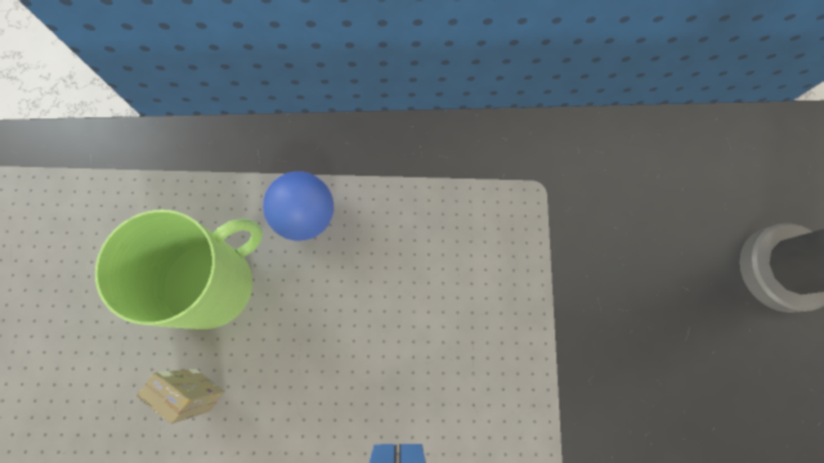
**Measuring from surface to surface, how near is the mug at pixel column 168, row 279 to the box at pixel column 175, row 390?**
4 cm

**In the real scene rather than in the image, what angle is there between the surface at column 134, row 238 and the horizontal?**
90°

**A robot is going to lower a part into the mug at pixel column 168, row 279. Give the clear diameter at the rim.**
9 cm

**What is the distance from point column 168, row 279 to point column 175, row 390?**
14 cm

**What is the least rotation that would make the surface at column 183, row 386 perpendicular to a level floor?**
1°

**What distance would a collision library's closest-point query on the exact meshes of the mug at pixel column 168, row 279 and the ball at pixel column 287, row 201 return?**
1 cm

